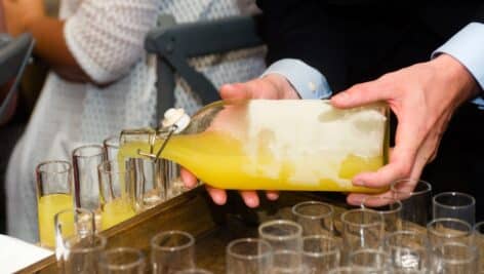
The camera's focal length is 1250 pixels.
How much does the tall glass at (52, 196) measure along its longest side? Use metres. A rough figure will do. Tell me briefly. 0.1 metres end to end.
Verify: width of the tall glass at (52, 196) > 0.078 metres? No.
